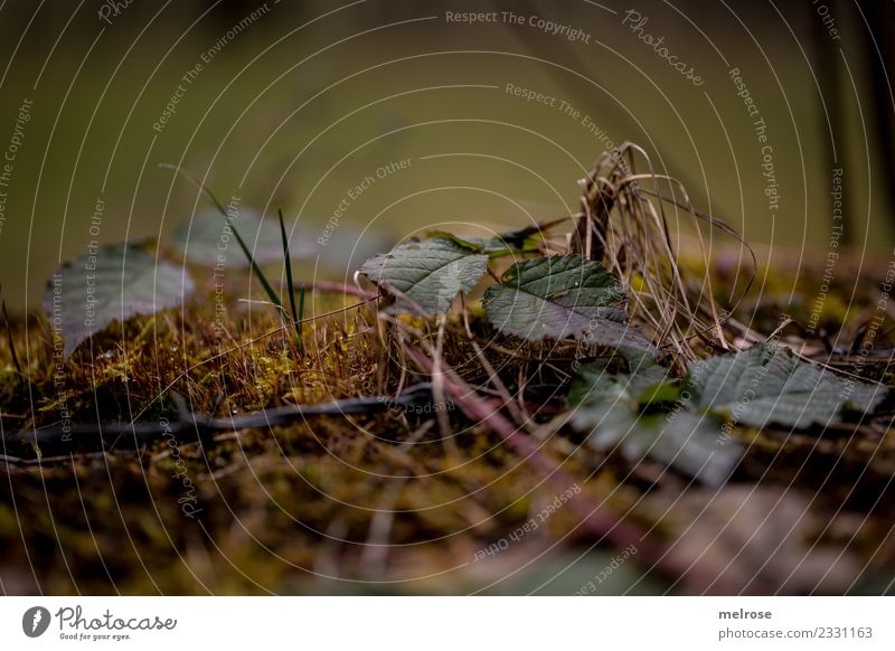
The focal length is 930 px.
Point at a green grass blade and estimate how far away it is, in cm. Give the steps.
Location: (289, 272)
Edge pixels: (280, 208), (299, 335)
Span in the image = sqrt((299 - 280)^2 + (335 - 208)^2) = 128 px
Physical span ≈ 4.1 cm
Distance = focal length * physical span / span in the image = 930 * 4.1 / 128 = 29.8 cm
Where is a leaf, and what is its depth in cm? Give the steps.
Location: (776, 389)
Edge pixels: (689, 380), (879, 401)
Span in the image = sqrt((879 - 689)^2 + (401 - 380)^2) = 191 px
Physical span ≈ 5.4 cm
Distance = focal length * physical span / span in the image = 930 * 5.4 / 191 = 26.3 cm
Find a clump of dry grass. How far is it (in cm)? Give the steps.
Location: (652, 252)
Edge pixels: (601, 158), (715, 348)
Span in the image = sqrt((715 - 601)^2 + (348 - 158)^2) = 222 px
Physical span ≈ 7.7 cm
Distance = focal length * physical span / span in the image = 930 * 7.7 / 222 = 32.3 cm
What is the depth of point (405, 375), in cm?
28.4
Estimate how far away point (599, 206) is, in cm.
32.6
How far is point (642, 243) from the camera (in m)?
0.34
